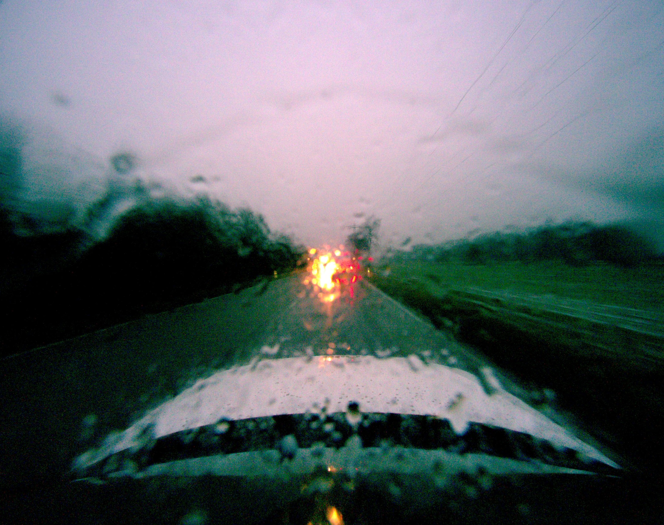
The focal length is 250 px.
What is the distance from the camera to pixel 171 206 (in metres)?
17.3

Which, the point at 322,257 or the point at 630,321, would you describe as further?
the point at 322,257

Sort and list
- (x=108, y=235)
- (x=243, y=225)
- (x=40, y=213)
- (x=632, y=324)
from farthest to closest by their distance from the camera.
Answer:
(x=243, y=225) → (x=108, y=235) → (x=632, y=324) → (x=40, y=213)

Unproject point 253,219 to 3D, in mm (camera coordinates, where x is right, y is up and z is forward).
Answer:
(-14343, 7103, 42816)

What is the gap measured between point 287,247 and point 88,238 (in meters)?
34.2

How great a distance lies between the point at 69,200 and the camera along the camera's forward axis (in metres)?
11.1

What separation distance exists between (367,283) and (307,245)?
35.0m

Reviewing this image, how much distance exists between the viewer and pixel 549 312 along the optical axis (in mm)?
11888

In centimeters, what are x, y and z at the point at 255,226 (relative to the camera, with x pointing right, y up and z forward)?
(-1162, 480, 3540)

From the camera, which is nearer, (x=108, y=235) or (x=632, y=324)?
(x=632, y=324)

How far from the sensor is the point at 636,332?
885 cm

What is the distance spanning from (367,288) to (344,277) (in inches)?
198

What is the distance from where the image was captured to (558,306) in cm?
1478

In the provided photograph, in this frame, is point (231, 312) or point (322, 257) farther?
point (322, 257)

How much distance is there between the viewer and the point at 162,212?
51.2 ft

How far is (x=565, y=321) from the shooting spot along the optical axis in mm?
10545

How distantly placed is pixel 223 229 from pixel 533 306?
82.5 feet

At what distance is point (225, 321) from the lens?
6613mm

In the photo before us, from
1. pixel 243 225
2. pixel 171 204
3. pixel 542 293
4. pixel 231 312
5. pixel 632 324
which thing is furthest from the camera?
pixel 243 225

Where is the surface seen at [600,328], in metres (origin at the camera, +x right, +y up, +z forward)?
(9.96, -2.52, 9.38)

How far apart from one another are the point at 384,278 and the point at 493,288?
14.2 meters

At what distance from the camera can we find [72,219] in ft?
32.4

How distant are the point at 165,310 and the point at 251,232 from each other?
28.2 metres
